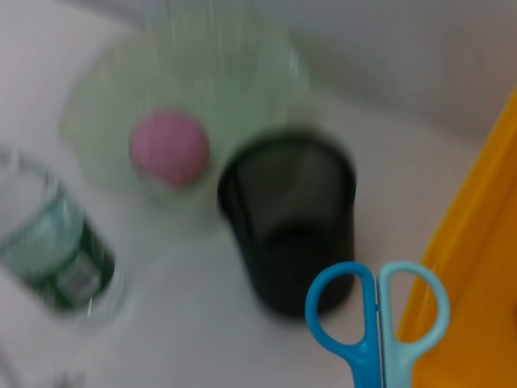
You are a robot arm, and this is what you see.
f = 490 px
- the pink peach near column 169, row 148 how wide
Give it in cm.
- About 6.8 cm.
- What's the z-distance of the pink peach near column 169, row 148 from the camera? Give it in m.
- About 0.392 m.
